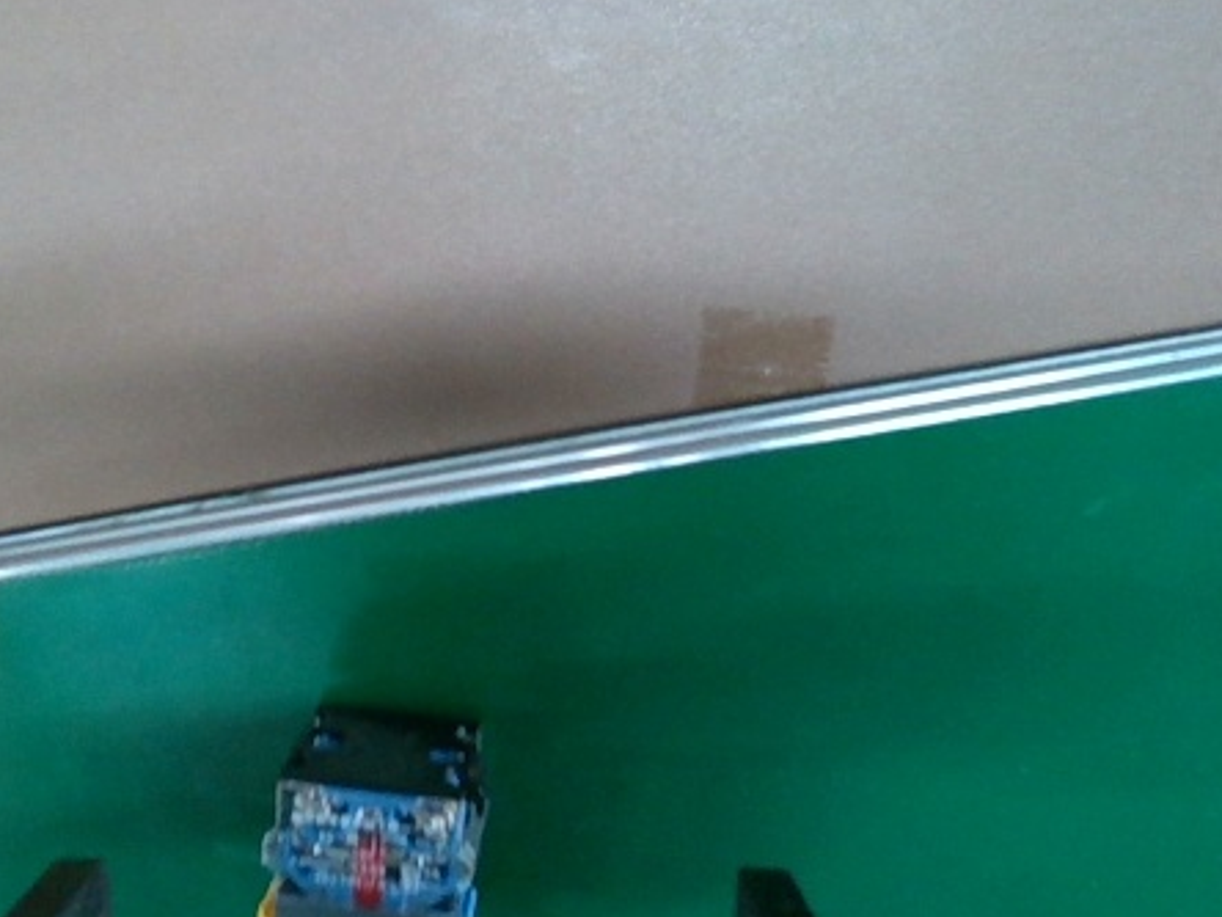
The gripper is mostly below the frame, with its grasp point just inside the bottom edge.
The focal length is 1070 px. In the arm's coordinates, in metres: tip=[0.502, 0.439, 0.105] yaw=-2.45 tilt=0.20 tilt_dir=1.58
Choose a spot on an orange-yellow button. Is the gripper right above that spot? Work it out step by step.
Orange-yellow button: at (378, 857)
Spot straight below the gripper: (451, 830)
Error right in the picture ≈ -0.012 m
Error up in the picture ≈ -0.005 m
Picture right, in the arm's axes = (cos(yaw), sin(yaw)) = (cos(-2.45), sin(-2.45)) = (-0.770, -0.638)
Picture up, in the arm's axes = (-sin(yaw), cos(yaw)) = (0.638, -0.770)
Move = error right × picture right + error up × picture up = -0.012 × (-0.770, -0.638) + (-0.005) × (0.638, -0.770) = (0.006, 0.012) m
Goal = tip + move = (0.502, 0.439) + (0.006, 0.012) = (0.508, 0.451) m
Length of the move = √(0.006² + 0.012²) = 0.013 m
Lined up (within 0.02 m)? 0.013 < 0.02, so yes
